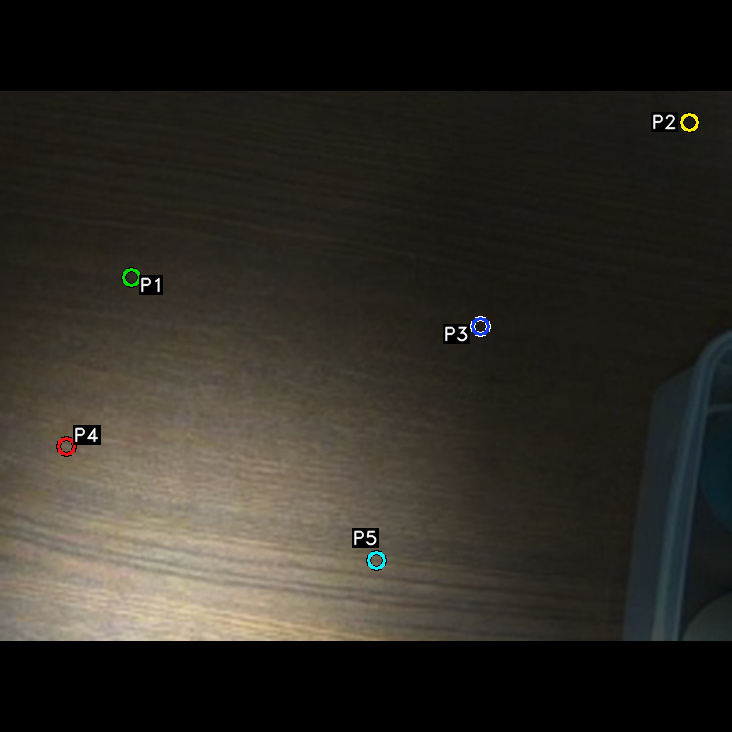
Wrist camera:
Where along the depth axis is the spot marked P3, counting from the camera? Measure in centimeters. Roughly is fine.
42

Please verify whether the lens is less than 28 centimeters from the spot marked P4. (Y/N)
N

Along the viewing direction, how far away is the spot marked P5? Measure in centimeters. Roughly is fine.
41

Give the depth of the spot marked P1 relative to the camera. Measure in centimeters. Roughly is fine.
43

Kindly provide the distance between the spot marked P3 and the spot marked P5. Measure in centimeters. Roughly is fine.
12

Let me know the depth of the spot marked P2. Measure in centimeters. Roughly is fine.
43

